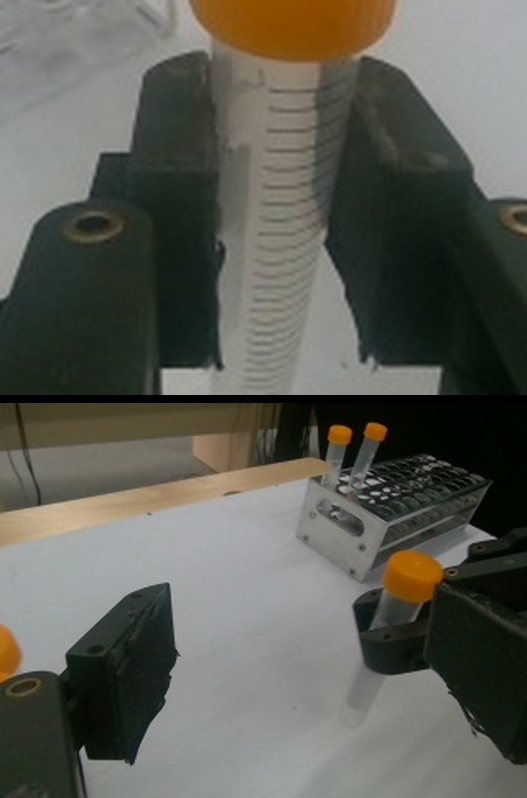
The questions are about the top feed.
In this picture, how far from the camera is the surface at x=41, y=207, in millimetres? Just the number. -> 218
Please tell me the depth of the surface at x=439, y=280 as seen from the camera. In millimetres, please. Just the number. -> 82
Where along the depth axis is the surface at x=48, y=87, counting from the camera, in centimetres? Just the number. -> 24.6
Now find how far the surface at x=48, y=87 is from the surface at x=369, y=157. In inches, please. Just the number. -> 7.4
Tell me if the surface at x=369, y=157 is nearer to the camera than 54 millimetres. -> no
